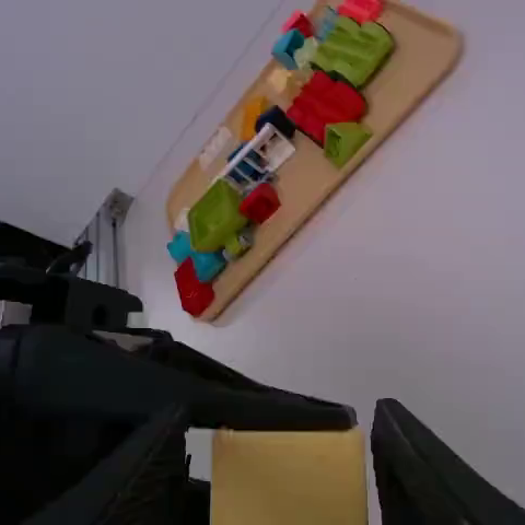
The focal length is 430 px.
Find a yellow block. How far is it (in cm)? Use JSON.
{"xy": [289, 481], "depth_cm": 9.0}
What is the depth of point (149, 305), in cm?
58.9
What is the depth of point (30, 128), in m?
0.657
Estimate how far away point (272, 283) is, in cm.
42.1
